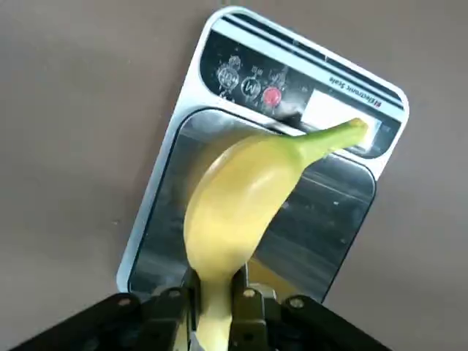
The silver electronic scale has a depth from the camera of 6.7 inches.
